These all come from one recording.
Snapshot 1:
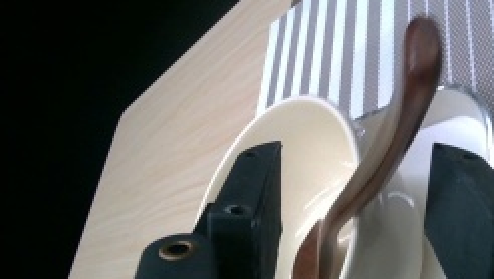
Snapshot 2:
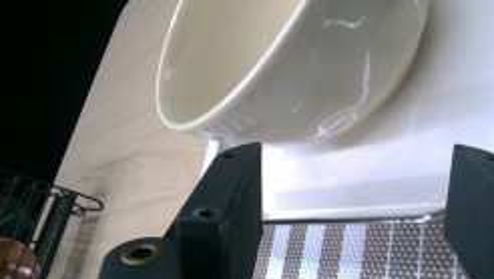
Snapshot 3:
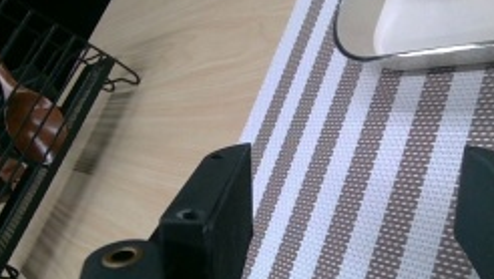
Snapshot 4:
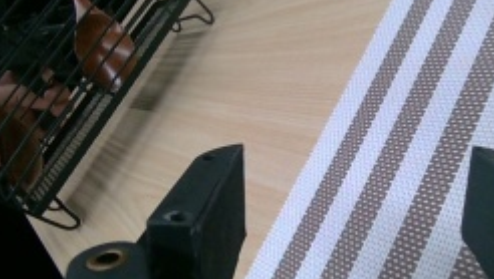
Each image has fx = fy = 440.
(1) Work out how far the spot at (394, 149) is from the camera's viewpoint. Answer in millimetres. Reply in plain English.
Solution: The distance from the camera to the spot at (394, 149) is 159 mm.
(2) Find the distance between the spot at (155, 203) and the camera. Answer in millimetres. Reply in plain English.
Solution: The distance between the lens and the spot at (155, 203) is 275 mm.
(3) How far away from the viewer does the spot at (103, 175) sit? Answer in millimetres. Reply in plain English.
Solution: The spot at (103, 175) has a depth from the camera of 368 mm.
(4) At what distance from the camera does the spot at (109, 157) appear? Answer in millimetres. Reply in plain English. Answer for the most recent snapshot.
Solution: By my estimate, the spot at (109, 157) is 381 mm from the camera.
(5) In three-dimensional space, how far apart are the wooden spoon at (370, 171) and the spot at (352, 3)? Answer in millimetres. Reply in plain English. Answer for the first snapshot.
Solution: The Euclidean distance from the wooden spoon at (370, 171) to the spot at (352, 3) measures 246 mm.
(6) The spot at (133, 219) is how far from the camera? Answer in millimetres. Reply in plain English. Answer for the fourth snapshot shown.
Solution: The spot at (133, 219) lies at roughly 286 mm from the camera.
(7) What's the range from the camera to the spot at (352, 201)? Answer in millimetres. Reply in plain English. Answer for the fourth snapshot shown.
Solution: The estimated depth of the spot at (352, 201) from the camera is 162 mm.
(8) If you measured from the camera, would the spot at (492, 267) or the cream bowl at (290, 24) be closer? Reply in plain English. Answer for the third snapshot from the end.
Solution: Of the spot at (492, 267) and the cream bowl at (290, 24), the lower depth value goes to the spot at (492, 267).
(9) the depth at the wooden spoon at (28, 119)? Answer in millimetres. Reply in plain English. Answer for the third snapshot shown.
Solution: The picture puts the wooden spoon at (28, 119) at a depth of 374 mm.
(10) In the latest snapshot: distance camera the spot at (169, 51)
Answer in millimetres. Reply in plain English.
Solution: The distance from the camera to the spot at (169, 51) is 417 mm.
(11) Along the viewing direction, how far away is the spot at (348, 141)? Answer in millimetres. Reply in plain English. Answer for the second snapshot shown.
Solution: By my estimate, the spot at (348, 141) is 178 mm from the camera.
